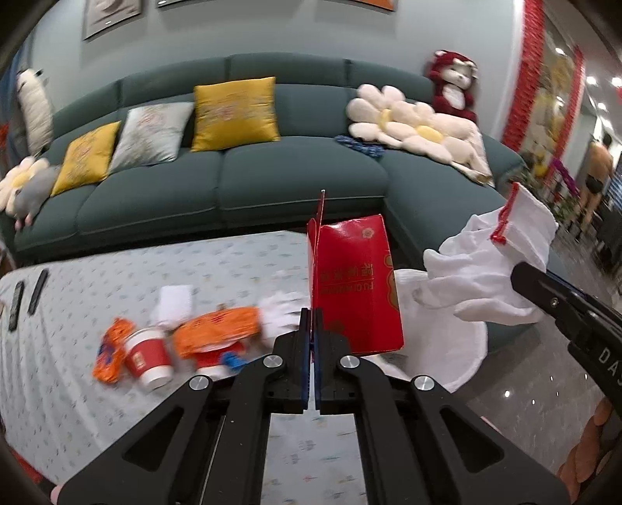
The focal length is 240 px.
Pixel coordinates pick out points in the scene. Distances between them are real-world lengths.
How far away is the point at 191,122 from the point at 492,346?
5.078ft

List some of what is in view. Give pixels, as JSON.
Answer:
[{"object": "desk", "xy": [77, 350]}]

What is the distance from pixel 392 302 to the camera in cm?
13.1

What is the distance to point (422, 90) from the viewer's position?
127.2cm

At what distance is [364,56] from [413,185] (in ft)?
3.59

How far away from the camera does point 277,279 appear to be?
17.48 inches

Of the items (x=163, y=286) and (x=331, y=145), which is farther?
(x=331, y=145)

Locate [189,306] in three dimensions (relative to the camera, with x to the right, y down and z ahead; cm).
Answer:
(-21.4, 9.6, 37.3)

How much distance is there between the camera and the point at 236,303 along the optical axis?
0.40 meters

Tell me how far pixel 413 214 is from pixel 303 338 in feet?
2.66

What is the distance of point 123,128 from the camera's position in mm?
891

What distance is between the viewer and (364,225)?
15.7 centimetres

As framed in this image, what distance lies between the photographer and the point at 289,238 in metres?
0.53

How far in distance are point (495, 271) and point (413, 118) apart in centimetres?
142.2

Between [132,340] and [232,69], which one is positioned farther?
[232,69]

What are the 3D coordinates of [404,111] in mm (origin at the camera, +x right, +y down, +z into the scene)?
(545, -833, 1165)

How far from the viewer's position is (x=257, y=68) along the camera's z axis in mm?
1037

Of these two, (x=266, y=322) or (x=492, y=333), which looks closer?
(x=266, y=322)
